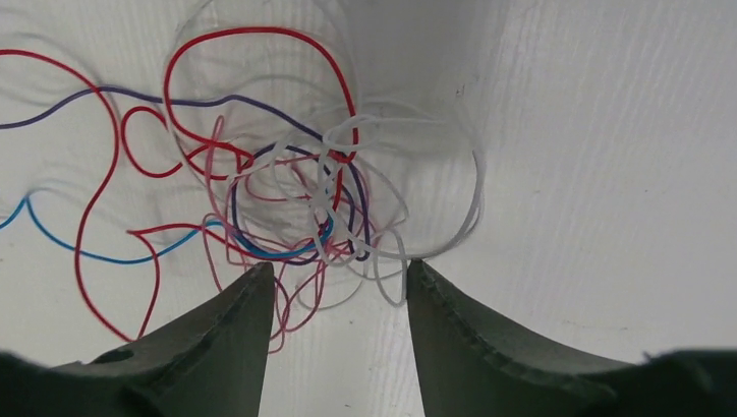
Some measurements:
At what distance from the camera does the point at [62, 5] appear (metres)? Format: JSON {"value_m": 0.157}
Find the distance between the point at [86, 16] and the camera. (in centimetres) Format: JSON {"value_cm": 15.8}
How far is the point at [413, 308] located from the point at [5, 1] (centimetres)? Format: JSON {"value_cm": 18.8}
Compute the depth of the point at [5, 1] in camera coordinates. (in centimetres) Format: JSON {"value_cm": 15.8}
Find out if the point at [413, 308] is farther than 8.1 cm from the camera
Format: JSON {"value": true}
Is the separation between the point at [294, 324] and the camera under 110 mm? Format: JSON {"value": false}
